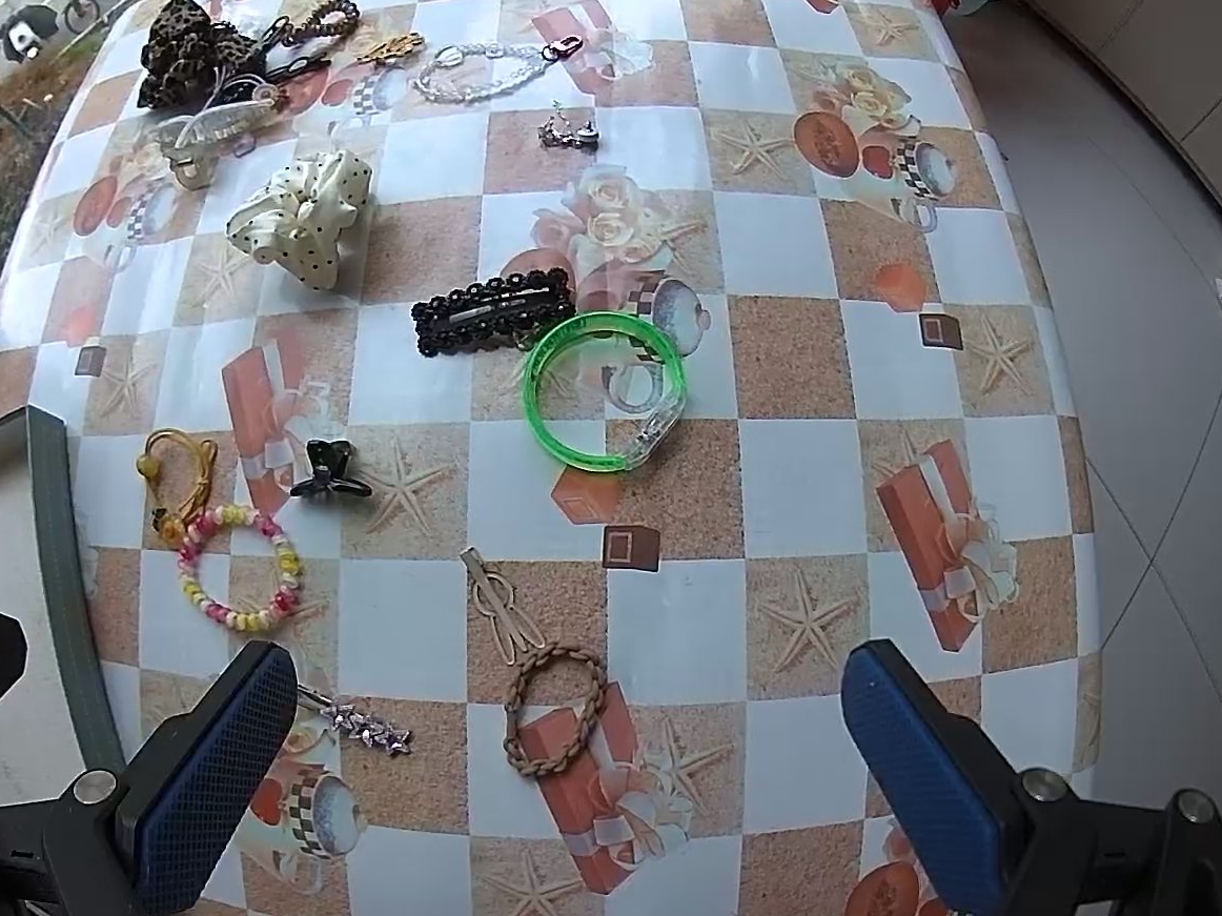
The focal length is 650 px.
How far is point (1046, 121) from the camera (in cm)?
101.6
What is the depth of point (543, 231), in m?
0.33
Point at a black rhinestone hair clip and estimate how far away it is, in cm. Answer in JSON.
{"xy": [516, 307], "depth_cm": 31.3}
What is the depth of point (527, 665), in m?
0.28
